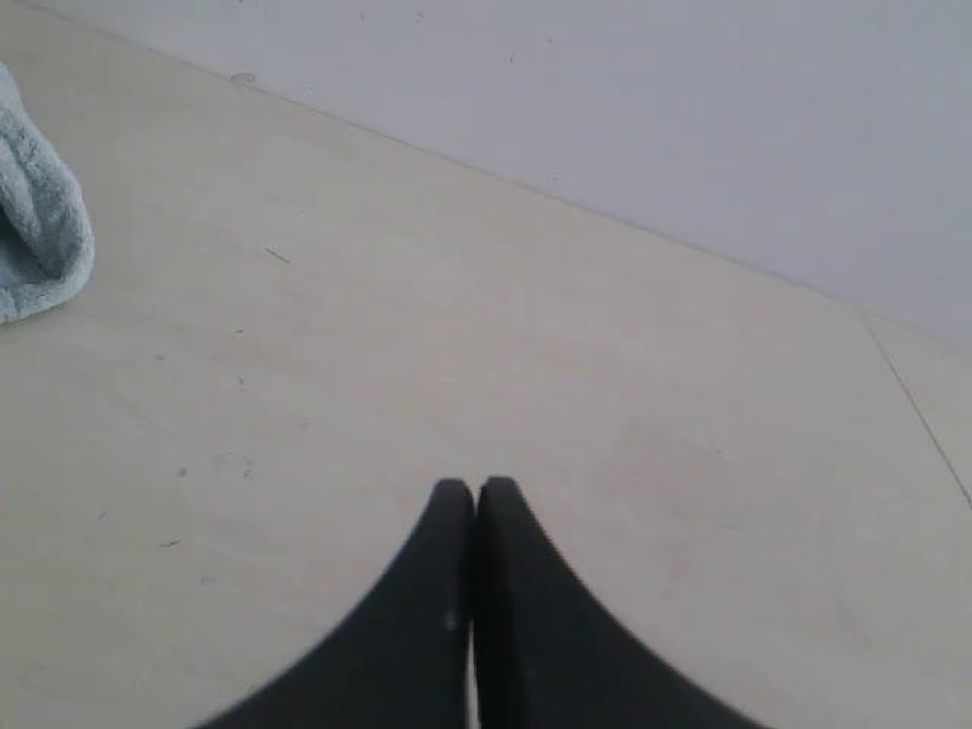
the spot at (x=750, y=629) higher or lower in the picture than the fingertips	lower
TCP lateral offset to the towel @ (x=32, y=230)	8.6 inches left
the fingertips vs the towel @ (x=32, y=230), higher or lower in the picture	lower
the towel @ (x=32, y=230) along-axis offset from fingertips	10.5 inches
